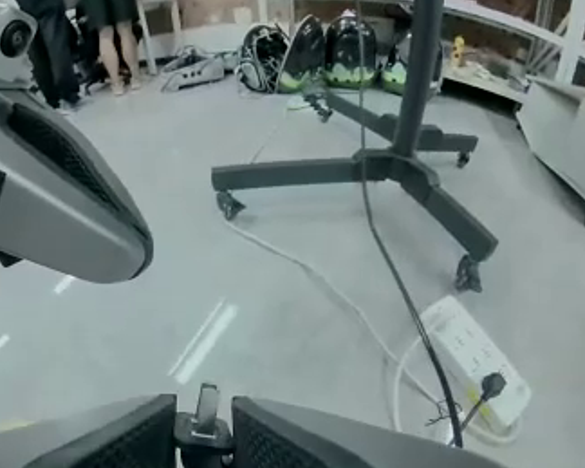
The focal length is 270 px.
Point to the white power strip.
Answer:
(470, 358)

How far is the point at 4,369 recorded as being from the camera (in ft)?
0.88

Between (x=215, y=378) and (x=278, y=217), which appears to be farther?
(x=278, y=217)

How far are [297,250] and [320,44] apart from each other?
130.2 centimetres

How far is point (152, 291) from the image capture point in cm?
44.8

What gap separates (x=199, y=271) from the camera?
1.631 feet

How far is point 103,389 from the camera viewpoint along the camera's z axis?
303 millimetres

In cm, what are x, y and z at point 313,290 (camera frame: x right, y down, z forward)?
(3.9, 10.0, 49.6)

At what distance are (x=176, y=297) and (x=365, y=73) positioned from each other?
1622mm

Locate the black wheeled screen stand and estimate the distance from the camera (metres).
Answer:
(412, 158), 0.616 metres

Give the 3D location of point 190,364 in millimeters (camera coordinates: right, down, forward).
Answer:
(-146, 197, 362)

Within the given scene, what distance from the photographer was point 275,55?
1.41 metres

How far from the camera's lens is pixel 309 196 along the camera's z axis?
0.71m

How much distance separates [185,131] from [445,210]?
37.79 inches

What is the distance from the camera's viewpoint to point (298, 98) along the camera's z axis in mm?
1272

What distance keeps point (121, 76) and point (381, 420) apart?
7.961 ft

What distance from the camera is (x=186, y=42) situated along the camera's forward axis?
8.326ft

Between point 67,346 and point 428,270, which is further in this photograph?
point 428,270
